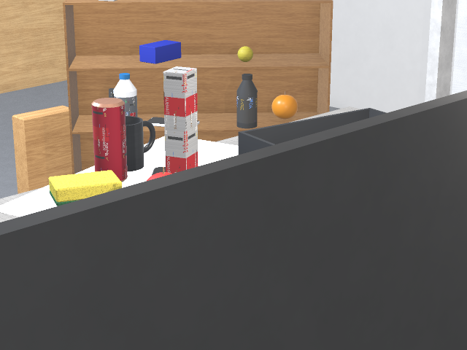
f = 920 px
What is the real-world size of the can at pixel column 109, row 136 at its longest?
Answer: ~0.12 metres
Tell me the width of the can at pixel column 109, row 136 in the real world.
Answer: ~0.05 metres
